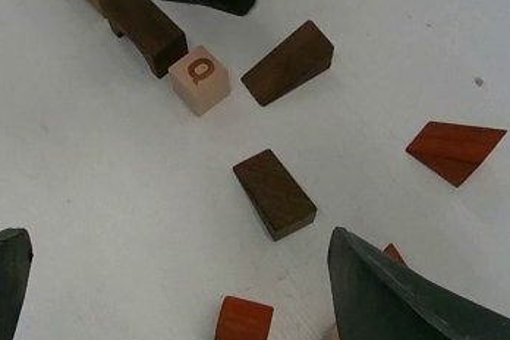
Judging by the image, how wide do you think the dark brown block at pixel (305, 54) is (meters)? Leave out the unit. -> 0.032
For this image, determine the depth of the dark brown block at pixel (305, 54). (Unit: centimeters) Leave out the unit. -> 39.5
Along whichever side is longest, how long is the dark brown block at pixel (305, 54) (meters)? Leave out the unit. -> 0.064
